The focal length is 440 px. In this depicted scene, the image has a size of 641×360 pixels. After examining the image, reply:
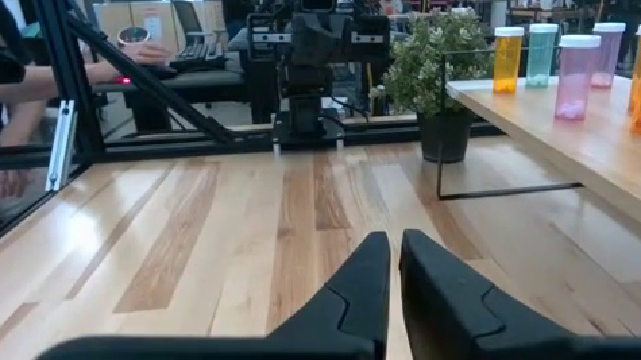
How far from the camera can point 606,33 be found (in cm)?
39.8

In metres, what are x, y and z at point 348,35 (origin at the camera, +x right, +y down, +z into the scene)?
(0.038, -0.187, 0.563)

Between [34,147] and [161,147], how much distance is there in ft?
0.731

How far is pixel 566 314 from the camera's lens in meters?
0.333

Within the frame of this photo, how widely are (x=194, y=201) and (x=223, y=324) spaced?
0.843 ft

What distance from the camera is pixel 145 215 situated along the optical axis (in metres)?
0.561

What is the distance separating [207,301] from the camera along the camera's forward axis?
1.279 ft

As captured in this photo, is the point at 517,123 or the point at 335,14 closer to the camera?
the point at 517,123

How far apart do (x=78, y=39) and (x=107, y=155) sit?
0.613 ft

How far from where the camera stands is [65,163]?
2.219ft

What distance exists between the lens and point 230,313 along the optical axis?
0.372 meters

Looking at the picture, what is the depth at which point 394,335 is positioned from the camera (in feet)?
1.084

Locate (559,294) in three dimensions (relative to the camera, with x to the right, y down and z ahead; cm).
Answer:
(20.2, 9.7, 35.5)

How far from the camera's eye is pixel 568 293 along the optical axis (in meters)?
0.356

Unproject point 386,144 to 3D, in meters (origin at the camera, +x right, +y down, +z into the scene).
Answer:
(0.116, -0.061, 0.753)

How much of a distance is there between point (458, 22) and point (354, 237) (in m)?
0.317

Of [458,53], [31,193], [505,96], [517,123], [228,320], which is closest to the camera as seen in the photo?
[517,123]

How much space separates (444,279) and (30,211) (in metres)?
0.653

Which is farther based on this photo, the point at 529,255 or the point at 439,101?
the point at 439,101

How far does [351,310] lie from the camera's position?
66mm

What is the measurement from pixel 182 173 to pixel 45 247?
227 mm

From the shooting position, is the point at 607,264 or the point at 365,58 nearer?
the point at 607,264

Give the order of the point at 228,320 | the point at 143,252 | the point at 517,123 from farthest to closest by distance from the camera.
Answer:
1. the point at 143,252
2. the point at 228,320
3. the point at 517,123
